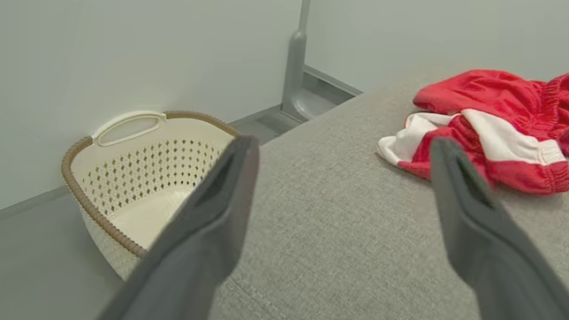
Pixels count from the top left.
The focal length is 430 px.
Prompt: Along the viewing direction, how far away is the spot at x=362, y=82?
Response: ~1049 mm

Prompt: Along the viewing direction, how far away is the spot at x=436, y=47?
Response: ~894 mm

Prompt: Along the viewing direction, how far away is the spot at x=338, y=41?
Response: ~1048 mm

